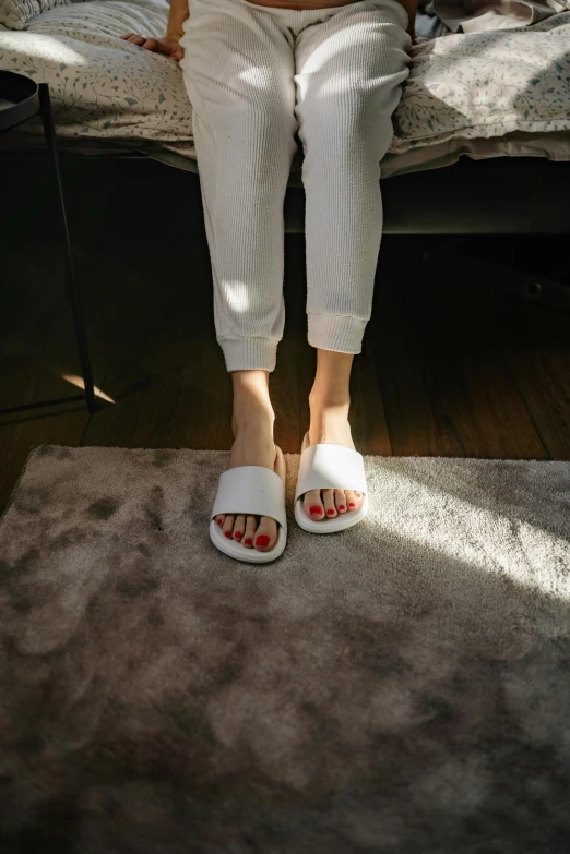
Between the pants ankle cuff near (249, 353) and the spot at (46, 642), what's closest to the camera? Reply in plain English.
The spot at (46, 642) is nearer the lens.
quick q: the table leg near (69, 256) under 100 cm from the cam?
no
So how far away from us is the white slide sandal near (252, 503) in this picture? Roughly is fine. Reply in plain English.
About 159 cm from the camera.
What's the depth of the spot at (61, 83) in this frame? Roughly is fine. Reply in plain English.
It's roughly 180 cm from the lens.
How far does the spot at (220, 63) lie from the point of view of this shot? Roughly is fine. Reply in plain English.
The depth is 174 cm.
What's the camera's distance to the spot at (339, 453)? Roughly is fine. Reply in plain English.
I'd say 166 cm.
